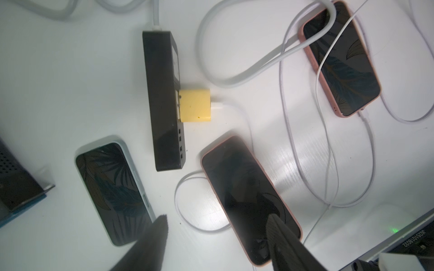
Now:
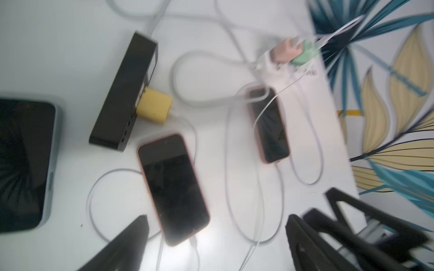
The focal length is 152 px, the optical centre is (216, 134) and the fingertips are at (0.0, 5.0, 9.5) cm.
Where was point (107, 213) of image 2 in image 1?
[193, 211]
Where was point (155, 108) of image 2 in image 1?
[197, 112]
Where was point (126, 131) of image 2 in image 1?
[180, 146]
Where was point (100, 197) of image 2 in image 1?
[183, 201]
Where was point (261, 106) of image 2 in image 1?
[325, 42]
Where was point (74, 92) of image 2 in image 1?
[124, 123]
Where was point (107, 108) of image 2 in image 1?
[156, 135]
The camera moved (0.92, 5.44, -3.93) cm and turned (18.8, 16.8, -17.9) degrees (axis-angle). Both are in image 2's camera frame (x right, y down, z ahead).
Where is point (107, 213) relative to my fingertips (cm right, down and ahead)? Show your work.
Match in image 1: (193, 211)
Lens distortion: small
With the camera's turn undone = (193, 211) rotated by (-18.8, -16.8, 17.9) degrees = (85, 282)
Parallax in y = 282 - 213 = 69 px
Pixels from centre = 282 - 134 = 148 px
Depth = (focal length × move down - pixels from centre × move ahead) / parallax = (152 × 5.44 - 148 × (-3.93)) / 69 = (826.88 - (-581.64)) / 69 = 1408.52 / 69 = 20.4 cm
Right of the camera ≈ -14.7 cm
Down from the camera ≈ 10.0 cm
From the fingertips = (right, down, depth) - fingertips = (-14.7, 10.0, 20.4) - (0.0, 5.0, 9.5) = (-14.7, 5.0, 10.9) cm
Between the fingers? no
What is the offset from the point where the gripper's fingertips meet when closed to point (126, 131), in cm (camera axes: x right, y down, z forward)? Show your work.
Match in image 1: (180, 146)
Lens distortion: small
With the camera's turn undone = (180, 146) rotated by (-18.8, -16.8, 17.9) degrees = (112, 181)
Parallax in y = 181 - 131 = 50 px
Pixels from centre = 181 - 134 = 47 px
Depth = (focal length × move down - pixels from centre × move ahead) / parallax = (152 × 5.44 - 47 × (-3.93)) / 50 = (826.88 - (-184.71)) / 50 = 1011.59 / 50 = 20.2 cm
Right of the camera = (x - centre x) × depth / focal length = (126 - 216) × 20.2 / 152 = -12.0 cm
Down from the camera = (y - centre y) × depth / focal length = (131 - 134) × 20.2 / 152 = -0.4 cm
From the fingertips = (right, down, depth) - fingertips = (-12.0, -0.4, 20.2) - (0.0, 5.0, 9.5) = (-12.0, -5.4, 10.7) cm
Between the fingers? no
